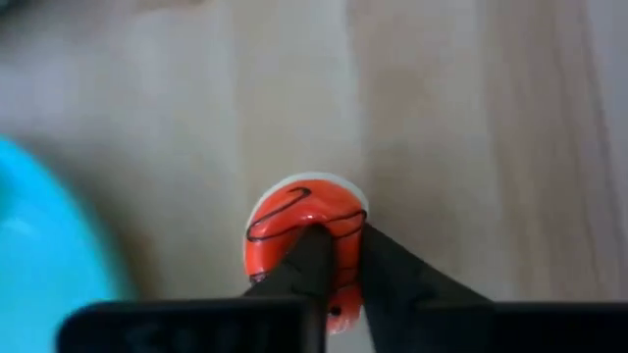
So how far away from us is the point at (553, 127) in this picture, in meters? 0.133 m
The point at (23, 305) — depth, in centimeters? 15.8 cm
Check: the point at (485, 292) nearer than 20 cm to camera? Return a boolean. true
